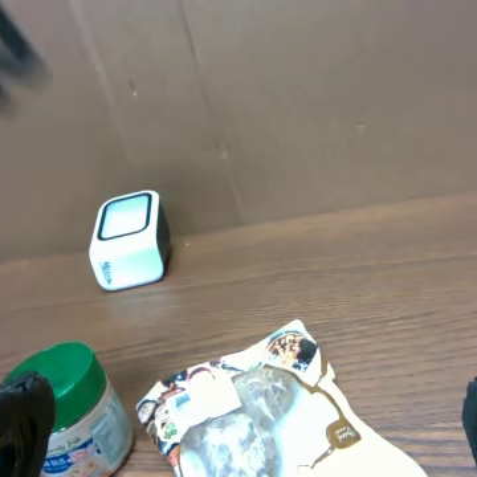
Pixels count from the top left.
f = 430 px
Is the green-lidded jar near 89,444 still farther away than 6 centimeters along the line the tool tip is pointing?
yes

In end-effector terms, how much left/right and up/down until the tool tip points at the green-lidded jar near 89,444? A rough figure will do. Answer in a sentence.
Aligning the claw with the green-lidded jar near 89,444 in the end effector's frame takes 11 centimeters to the left and 17 centimeters down.

